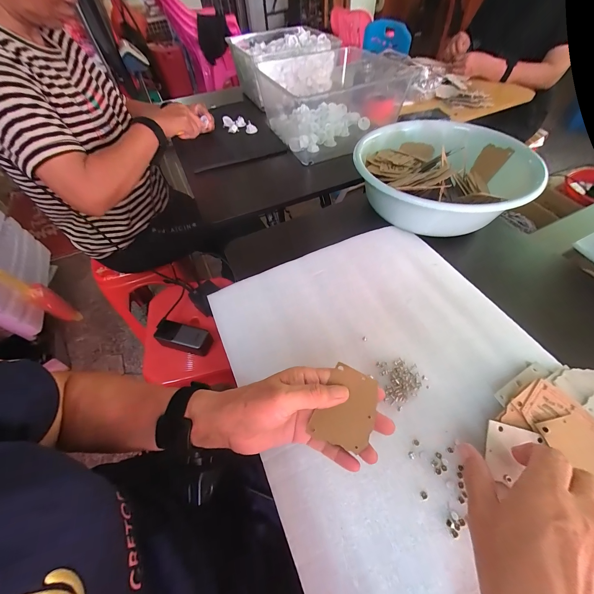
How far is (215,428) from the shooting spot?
0.782ft

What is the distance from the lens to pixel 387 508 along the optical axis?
251 mm

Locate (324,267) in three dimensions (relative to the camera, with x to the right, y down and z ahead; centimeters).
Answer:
(4.4, -4.6, 41.5)

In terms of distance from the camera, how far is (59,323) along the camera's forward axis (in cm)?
128.6

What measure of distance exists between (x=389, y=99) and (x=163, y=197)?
817 millimetres

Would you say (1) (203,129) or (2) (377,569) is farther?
(1) (203,129)

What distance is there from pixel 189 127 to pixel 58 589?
2.566ft

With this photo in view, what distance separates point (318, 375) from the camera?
25.7 centimetres

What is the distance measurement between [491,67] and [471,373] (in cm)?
123.4

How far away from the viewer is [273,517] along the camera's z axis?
0.351 metres

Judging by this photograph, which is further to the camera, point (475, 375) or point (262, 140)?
point (262, 140)

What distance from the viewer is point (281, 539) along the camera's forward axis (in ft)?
1.119

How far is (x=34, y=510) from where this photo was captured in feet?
0.516

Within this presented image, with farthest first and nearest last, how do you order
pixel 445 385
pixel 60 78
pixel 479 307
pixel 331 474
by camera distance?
1. pixel 60 78
2. pixel 479 307
3. pixel 445 385
4. pixel 331 474

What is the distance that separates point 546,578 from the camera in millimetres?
150

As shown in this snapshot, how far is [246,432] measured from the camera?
236 mm

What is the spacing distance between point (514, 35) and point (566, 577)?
1.601 metres

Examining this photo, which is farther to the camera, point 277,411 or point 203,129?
point 203,129

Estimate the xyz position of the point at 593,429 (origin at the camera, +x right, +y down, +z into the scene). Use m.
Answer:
(0.294, 0.131, 0.259)

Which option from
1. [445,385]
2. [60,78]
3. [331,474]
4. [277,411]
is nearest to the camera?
[277,411]

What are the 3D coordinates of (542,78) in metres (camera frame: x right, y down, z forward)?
(0.914, -0.816, 0.976)

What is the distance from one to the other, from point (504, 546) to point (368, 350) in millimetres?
202

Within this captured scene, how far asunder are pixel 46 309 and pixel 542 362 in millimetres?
1763
